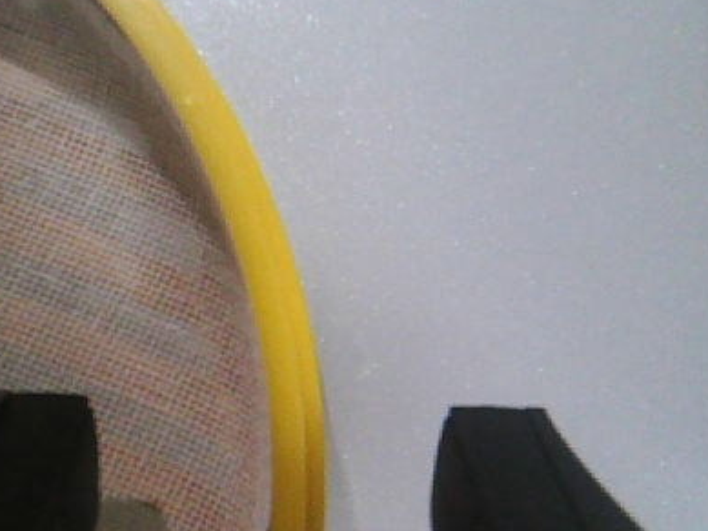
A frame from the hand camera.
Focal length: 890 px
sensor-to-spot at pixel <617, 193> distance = 7.5 inches
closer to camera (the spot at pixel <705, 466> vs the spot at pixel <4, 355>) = The spot at pixel <4, 355>
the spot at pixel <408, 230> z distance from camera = 7.4 inches
